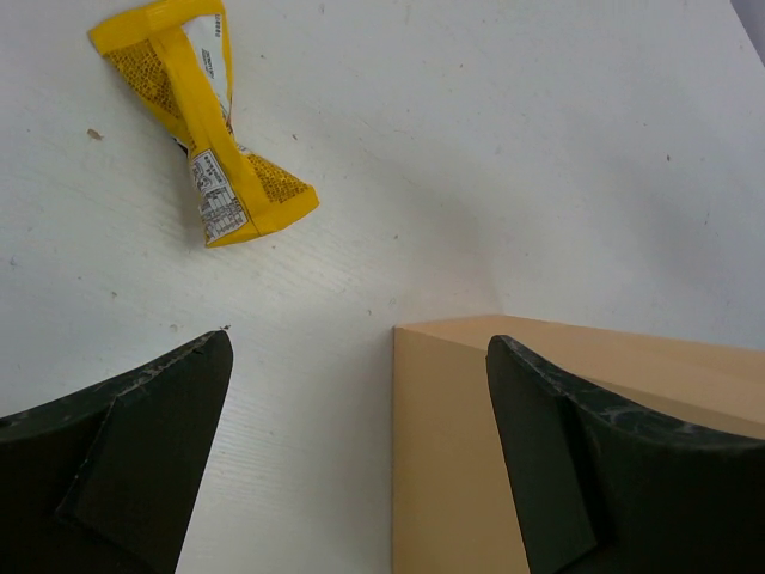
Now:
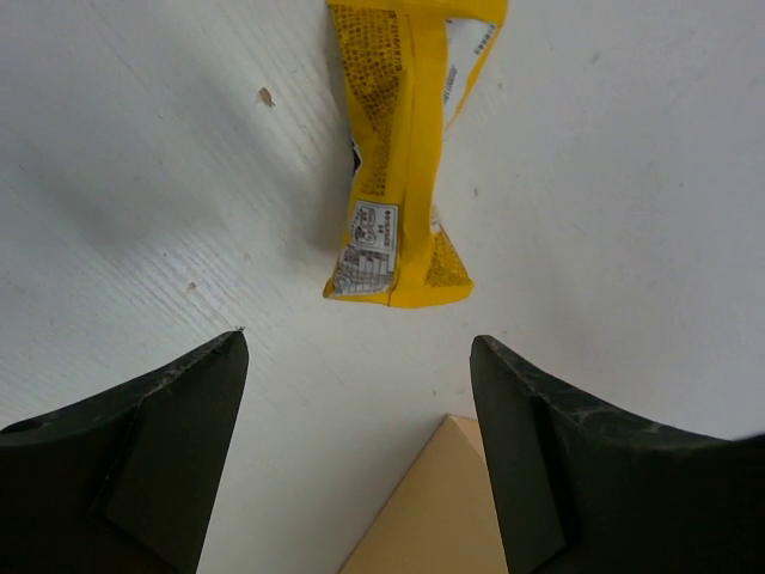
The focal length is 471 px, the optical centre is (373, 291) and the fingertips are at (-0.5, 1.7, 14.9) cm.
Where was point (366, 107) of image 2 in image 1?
[162, 104]
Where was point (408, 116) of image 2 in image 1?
[182, 91]
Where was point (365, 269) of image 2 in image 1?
[216, 206]
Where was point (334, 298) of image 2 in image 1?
[214, 245]
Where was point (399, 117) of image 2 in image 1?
[178, 95]
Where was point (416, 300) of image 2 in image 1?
[278, 220]
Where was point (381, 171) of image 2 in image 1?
[189, 135]
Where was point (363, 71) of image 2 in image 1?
[143, 80]
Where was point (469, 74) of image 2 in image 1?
[222, 52]
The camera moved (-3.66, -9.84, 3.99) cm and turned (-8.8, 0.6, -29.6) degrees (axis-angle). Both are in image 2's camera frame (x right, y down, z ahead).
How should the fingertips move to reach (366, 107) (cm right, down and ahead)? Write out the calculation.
In image 1: (162, 104)
Lens distortion: small
Without the rotation = (162, 104) rotated by (8.8, -0.6, 29.6) degrees = (287, -76)
Parallax in y = -76 - 107 = -183 px
Pixels from centre = -76 - 291 = -367 px
Depth = (focal length * move down - pixels from centre * move ahead) / parallax = (471 * (-9.84) - (-367) * 3.99) / (-183) = (-4634.64 - (-1464.33)) / (-183) = -3170.31 / (-183) = 17.3 cm
Right of the camera = (x - centre x) * depth / focal length = (366 - 373) * 17.3 / 471 = -0.3 cm
Down from the camera = (y - centre y) * depth / focal length = (107 - 291) * 17.3 / 471 = -6.8 cm
Offset = (right, down, depth) - fingertips = (-0.3, -6.8, 17.3) - (-0.5, 1.7, 14.9) = (0.2, -8.5, 2.4) cm
Would closing now pinch that exact spot? no
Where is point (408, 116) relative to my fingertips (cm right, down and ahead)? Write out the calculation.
In image 1: (182, 91)
Lens distortion: small
Without the rotation = (182, 91) rotated by (8.8, -0.6, 29.6) degrees = (313, -79)
Parallax in y = -79 - 116 = -195 px
Pixels from centre = -79 - 291 = -370 px
Depth = (focal length * move down - pixels from centre * move ahead) / parallax = (471 * (-9.84) - (-370) * 3.99) / (-195) = (-4634.64 - (-1476.3)) / (-195) = -3158.34 / (-195) = 16.2 cm
Right of the camera = (x - centre x) * depth / focal length = (408 - 373) * 16.2 / 471 = 1.2 cm
Down from the camera = (y - centre y) * depth / focal length = (116 - 291) * 16.2 / 471 = -6.0 cm
Offset = (right, down, depth) - fingertips = (1.2, -6.0, 16.2) - (-0.5, 1.7, 14.9) = (1.7, -7.7, 1.3) cm
Would closing now pinch that exact spot? no
